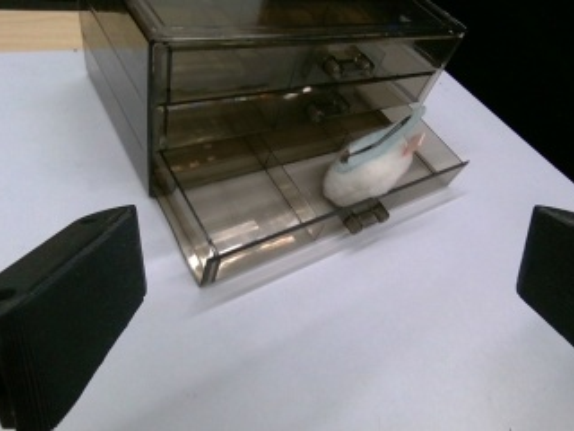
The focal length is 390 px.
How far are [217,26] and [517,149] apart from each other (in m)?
0.362

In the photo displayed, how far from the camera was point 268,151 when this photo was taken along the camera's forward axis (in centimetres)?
27.5

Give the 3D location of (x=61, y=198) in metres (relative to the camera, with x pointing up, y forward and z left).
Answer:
(0.010, 0.226, 0.128)

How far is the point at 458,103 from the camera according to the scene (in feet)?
1.433

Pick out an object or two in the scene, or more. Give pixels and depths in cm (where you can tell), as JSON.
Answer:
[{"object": "small white plush toy", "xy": [372, 166], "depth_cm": 24.2}, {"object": "smoky clear drawer cabinet", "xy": [284, 54]}]

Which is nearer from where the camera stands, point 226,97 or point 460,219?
point 226,97

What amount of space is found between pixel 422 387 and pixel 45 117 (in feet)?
0.944

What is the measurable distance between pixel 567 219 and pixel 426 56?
0.761 feet

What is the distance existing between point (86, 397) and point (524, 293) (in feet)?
0.568

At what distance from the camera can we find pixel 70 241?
0.075 meters

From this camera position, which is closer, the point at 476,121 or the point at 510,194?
the point at 510,194

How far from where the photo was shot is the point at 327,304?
0.753ft

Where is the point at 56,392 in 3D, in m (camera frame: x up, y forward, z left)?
(-0.029, 0.065, 0.038)

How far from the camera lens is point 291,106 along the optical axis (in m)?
0.243

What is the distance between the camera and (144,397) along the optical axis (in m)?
0.175

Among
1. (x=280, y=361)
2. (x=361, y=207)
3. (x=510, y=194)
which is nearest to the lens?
(x=280, y=361)

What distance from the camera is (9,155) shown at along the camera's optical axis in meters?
0.236

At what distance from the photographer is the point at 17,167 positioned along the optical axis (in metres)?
0.232
